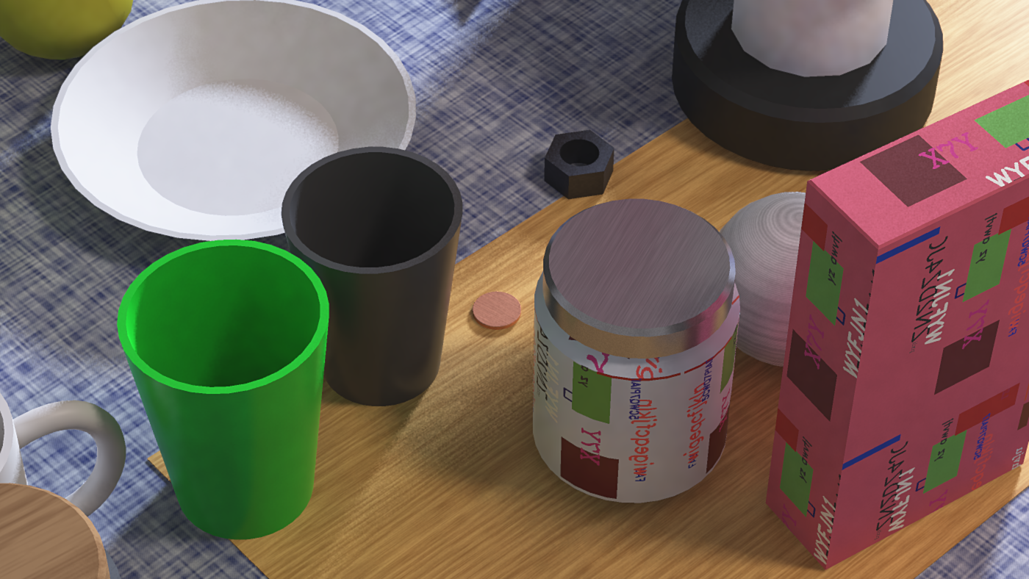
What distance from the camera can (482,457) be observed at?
0.875 m

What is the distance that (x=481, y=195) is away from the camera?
3.191 feet

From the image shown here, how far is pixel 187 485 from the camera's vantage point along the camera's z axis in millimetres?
828

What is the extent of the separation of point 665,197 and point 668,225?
0.480 feet

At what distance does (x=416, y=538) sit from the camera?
0.848m

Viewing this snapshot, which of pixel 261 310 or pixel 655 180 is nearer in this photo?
pixel 261 310

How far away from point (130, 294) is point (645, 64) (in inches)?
12.26

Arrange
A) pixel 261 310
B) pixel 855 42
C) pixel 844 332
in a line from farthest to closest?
pixel 855 42, pixel 261 310, pixel 844 332

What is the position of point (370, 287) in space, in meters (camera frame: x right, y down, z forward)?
(-0.051, -0.001, 0.831)

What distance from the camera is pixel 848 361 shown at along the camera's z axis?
764 millimetres

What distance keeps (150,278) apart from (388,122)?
0.635ft

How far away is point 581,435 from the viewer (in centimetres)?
83.3

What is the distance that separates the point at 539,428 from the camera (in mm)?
859

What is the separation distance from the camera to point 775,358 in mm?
879

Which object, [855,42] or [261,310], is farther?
[855,42]

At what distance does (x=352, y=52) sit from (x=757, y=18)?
176mm

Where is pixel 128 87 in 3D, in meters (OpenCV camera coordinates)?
(-0.165, -0.086, 1.001)
